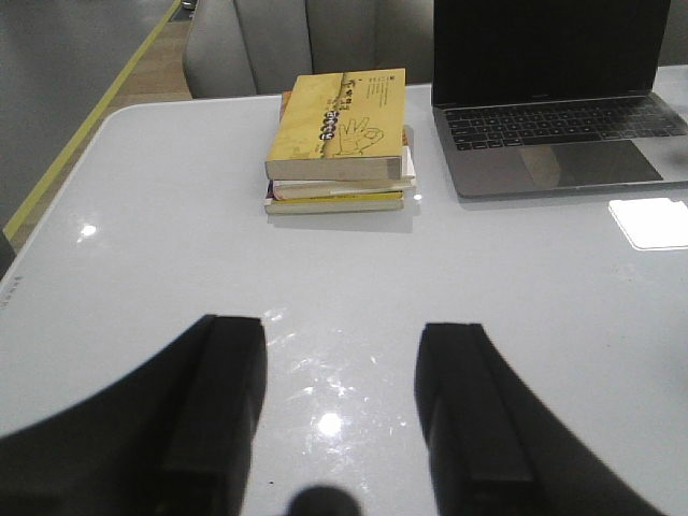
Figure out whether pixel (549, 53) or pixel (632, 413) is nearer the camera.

Pixel (632, 413)

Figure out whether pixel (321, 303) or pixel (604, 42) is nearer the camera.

Pixel (321, 303)

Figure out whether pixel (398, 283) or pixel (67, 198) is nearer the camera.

Pixel (398, 283)

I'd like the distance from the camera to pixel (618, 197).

22.6 inches

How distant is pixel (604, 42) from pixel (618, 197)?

9.9 inches

